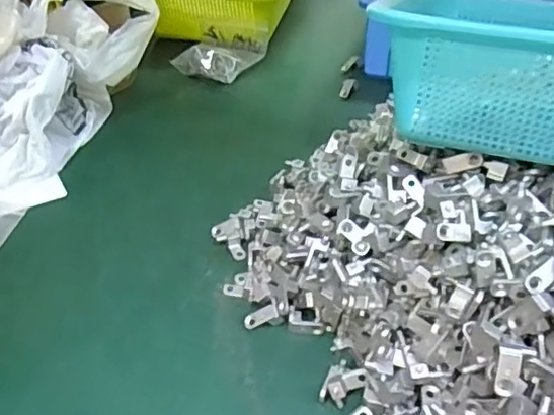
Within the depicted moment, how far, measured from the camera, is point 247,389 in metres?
0.36

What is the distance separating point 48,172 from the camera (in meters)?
0.50

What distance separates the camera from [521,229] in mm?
323

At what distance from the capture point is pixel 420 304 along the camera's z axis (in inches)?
13.96

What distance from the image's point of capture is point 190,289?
419 millimetres

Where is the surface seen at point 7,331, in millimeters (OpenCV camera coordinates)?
(-177, 82, 391)

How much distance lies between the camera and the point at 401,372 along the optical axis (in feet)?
1.09

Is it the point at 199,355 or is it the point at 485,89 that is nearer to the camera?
the point at 485,89

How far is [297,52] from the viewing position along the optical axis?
2.173 ft

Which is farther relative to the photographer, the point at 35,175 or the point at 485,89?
the point at 35,175

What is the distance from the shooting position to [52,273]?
42.7 cm

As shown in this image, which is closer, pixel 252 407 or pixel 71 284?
pixel 252 407

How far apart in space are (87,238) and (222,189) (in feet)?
0.38

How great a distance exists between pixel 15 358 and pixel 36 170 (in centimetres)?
17.5

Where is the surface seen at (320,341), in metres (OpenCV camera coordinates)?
(0.027, 0.084, 0.381)

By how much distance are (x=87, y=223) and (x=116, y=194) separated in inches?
1.55

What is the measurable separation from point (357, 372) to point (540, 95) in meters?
0.18

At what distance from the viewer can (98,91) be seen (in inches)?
22.54

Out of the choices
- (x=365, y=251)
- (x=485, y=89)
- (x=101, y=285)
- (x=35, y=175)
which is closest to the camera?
(x=485, y=89)

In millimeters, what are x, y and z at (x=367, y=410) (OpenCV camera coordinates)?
(49, 110, 332)

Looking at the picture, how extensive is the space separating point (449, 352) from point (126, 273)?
0.739 feet

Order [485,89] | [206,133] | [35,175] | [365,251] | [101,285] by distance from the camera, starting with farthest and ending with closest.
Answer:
[206,133] → [35,175] → [101,285] → [365,251] → [485,89]

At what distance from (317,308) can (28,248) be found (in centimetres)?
22.1
